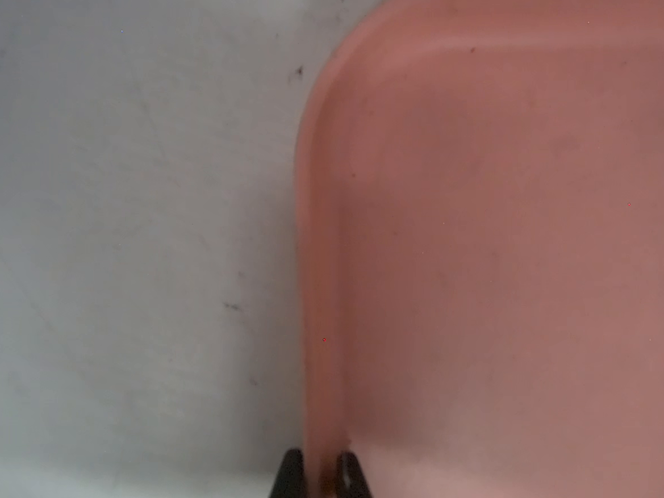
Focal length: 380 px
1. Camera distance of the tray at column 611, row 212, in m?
Roughly 0.087 m
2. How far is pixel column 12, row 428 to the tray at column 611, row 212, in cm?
Roughly 14.8 cm
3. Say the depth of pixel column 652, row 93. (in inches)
Roughly 3.3 in
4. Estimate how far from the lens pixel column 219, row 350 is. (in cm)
Roughly 9.1 cm
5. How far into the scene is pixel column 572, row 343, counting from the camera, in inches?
Roughly 3.6 in
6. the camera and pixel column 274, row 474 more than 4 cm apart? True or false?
True
